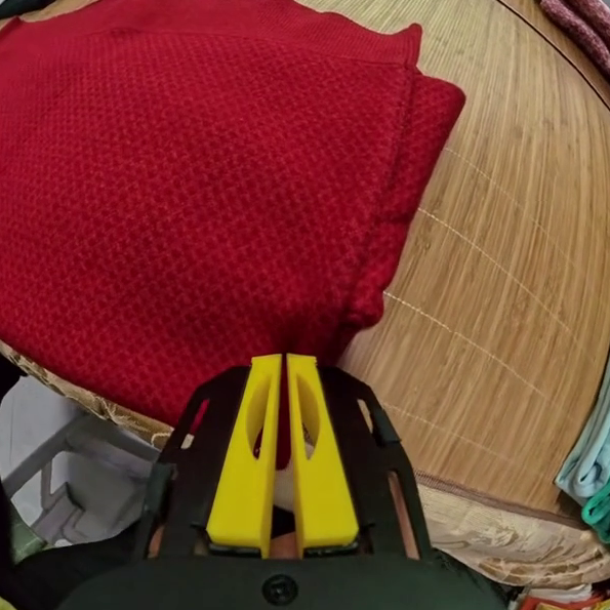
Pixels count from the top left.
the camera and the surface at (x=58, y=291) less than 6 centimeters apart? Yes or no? no
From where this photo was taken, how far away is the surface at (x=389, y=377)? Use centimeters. 19.5 centimeters
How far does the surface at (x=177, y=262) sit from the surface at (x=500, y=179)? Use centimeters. 27.4 centimeters
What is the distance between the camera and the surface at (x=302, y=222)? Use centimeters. 16.0 centimeters
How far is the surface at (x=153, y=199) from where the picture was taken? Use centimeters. 14.9 centimeters
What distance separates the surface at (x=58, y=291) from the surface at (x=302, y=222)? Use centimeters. 15.5 centimeters
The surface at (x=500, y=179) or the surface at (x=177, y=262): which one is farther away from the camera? the surface at (x=500, y=179)
